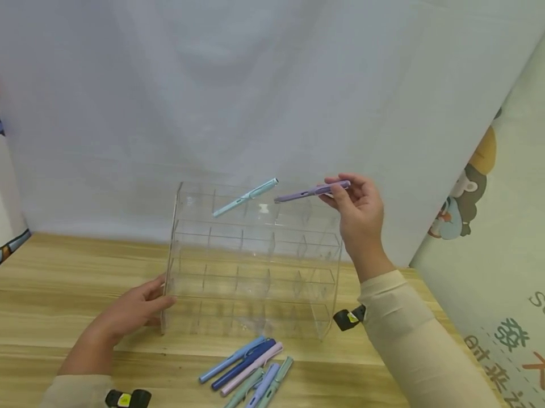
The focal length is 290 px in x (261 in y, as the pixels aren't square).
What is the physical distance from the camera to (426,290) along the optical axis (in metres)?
0.720

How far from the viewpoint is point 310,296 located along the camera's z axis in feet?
2.165

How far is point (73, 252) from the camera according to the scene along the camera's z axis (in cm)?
66.3

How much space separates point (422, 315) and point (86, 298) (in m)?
0.607

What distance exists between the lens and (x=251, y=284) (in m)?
0.656

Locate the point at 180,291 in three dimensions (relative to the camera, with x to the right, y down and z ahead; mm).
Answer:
(-201, 210, 619)

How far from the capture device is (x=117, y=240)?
681 mm

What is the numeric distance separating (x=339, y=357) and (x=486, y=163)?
21.85 inches

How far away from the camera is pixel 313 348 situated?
550mm

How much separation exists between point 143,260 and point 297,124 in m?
0.497

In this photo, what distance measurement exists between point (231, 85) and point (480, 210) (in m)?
0.628

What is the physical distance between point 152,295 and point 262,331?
0.729 feet

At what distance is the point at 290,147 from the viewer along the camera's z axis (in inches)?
25.53

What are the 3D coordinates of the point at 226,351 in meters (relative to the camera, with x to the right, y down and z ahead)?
(-0.082, 0.292, 0.511)

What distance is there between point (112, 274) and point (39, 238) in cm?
22.6

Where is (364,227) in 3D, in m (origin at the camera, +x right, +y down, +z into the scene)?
(0.129, 0.037, 0.415)

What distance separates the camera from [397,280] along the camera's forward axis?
1.318 ft

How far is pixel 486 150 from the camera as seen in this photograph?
65.6 cm
